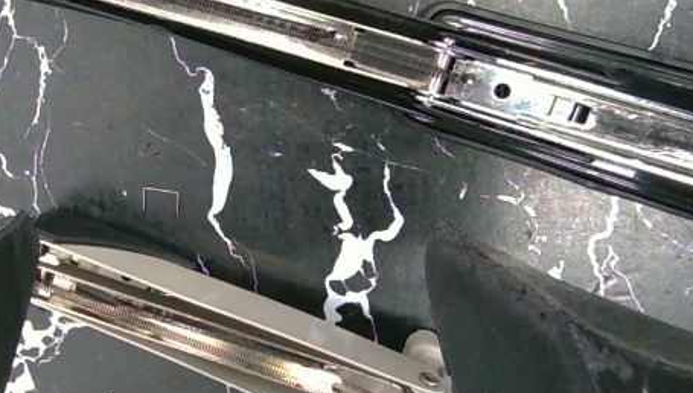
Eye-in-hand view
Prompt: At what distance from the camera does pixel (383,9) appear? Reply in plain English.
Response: The scene depth at pixel (383,9) is 19.1cm.

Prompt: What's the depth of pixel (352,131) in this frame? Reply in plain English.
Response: Pixel (352,131) lies at roughly 20.3cm from the camera.

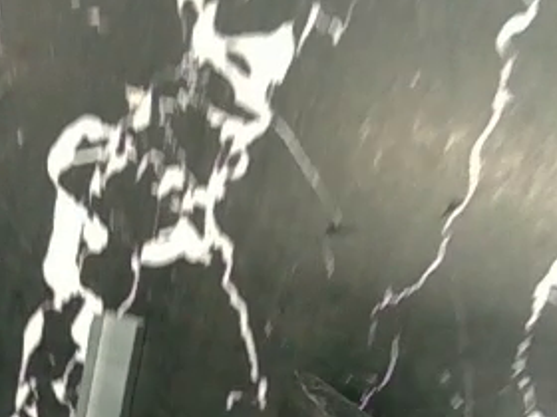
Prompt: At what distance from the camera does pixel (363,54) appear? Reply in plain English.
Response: The scene depth at pixel (363,54) is 22.4cm.

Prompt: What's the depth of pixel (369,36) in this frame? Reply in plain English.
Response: Pixel (369,36) lies at roughly 22.4cm from the camera.

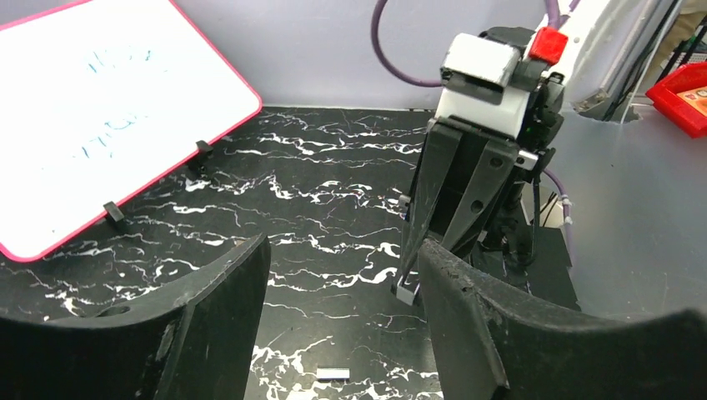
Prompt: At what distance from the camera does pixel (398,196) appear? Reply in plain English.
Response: The scene depth at pixel (398,196) is 55.5cm.

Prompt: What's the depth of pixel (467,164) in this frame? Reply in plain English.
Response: Pixel (467,164) lies at roughly 26.3cm from the camera.

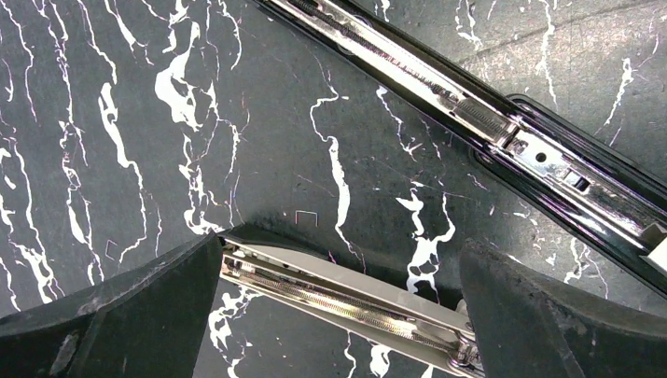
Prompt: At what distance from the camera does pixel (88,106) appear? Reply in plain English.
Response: The scene depth at pixel (88,106) is 25.8cm.

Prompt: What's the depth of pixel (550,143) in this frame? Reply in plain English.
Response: Pixel (550,143) lies at roughly 15.6cm from the camera.

